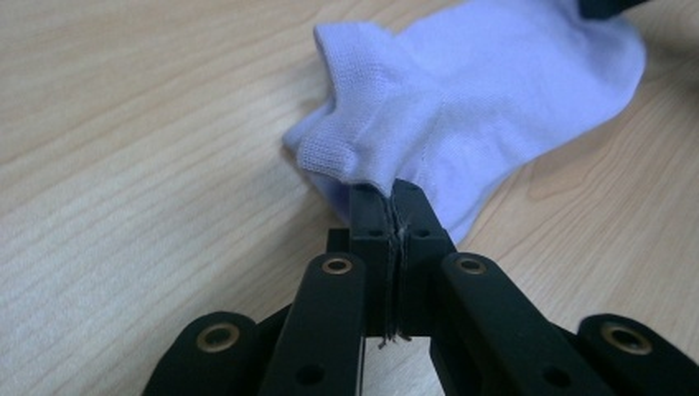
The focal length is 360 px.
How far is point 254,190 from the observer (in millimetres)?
126

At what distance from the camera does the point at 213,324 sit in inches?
2.38

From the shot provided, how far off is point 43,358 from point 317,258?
8.2 cm

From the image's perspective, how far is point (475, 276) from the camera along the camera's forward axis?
6.8 centimetres

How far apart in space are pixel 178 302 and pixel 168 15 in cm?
12.1

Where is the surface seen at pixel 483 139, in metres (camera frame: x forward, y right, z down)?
(0.136, 0.051, -0.022)

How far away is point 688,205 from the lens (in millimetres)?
170

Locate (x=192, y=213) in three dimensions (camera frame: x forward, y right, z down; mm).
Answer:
(118, -52, 5)

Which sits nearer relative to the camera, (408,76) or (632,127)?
(408,76)

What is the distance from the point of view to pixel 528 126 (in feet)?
0.483

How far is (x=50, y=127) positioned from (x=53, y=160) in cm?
1.3

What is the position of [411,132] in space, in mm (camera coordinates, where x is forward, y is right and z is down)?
(111, 19, -20)

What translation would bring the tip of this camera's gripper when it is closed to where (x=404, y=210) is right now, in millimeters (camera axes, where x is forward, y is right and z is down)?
(-23, 4, -4)

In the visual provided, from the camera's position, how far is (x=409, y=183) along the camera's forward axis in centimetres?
10.4

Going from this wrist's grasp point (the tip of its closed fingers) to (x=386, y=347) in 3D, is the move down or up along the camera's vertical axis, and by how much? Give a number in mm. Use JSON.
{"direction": "down", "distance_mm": 40}

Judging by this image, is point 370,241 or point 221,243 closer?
point 370,241

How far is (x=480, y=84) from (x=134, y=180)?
0.452ft

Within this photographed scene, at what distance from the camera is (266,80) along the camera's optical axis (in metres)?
0.148

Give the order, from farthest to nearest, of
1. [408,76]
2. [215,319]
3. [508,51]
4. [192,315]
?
[508,51]
[408,76]
[192,315]
[215,319]

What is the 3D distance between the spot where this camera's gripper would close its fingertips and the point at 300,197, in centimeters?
3.2

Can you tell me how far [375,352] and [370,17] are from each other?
0.507 feet

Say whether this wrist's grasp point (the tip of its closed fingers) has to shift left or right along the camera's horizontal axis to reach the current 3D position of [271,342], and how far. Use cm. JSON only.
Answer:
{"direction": "left", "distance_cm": 2.3}

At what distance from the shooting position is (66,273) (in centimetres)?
10.3

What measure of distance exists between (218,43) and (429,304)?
136 millimetres

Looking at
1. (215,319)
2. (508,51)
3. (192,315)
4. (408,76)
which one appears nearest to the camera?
(215,319)

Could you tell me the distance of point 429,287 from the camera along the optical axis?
78mm
